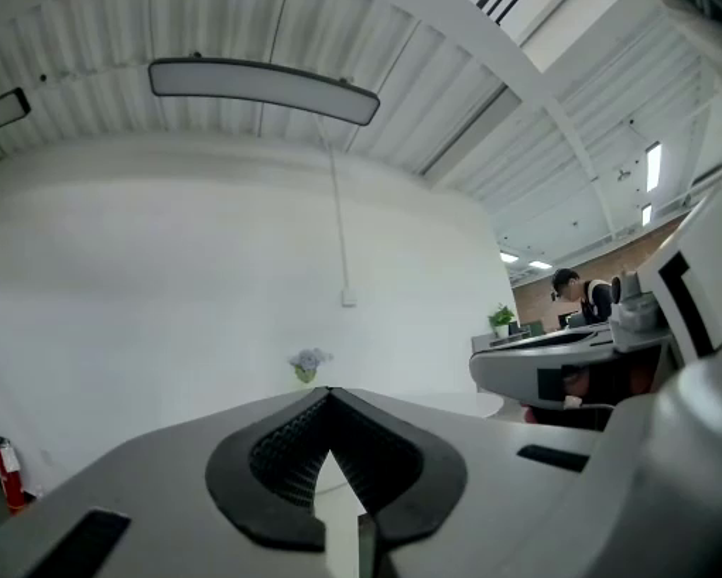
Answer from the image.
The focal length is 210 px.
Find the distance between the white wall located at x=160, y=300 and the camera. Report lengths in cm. About 77.3 cm.
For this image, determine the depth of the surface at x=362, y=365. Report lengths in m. Depth: 1.168 m.
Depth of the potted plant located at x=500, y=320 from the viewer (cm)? I'd say 179.2 cm.
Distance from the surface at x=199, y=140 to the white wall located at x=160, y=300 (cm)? Just about 120.9 cm.
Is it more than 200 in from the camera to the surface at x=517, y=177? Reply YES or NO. NO
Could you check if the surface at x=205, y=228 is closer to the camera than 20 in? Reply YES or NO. NO
